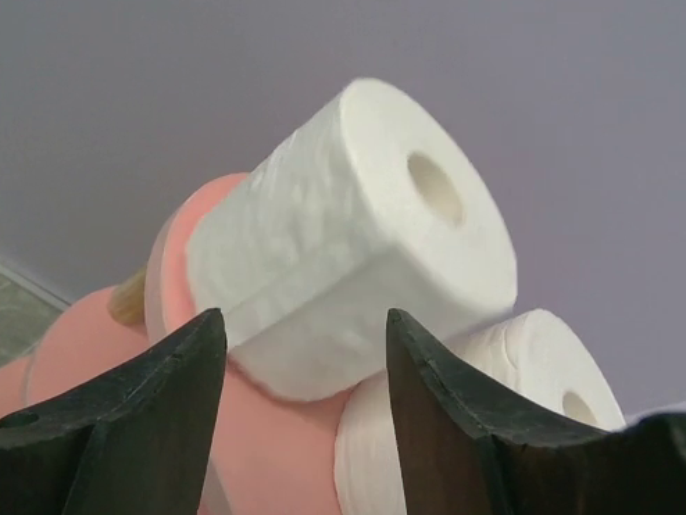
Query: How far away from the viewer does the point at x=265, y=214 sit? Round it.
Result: 22 centimetres
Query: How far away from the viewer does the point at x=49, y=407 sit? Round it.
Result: 8 centimetres
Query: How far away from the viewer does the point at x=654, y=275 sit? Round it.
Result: 41 centimetres
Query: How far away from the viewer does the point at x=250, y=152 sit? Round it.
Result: 40 centimetres
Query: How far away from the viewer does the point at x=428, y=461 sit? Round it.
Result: 9 centimetres
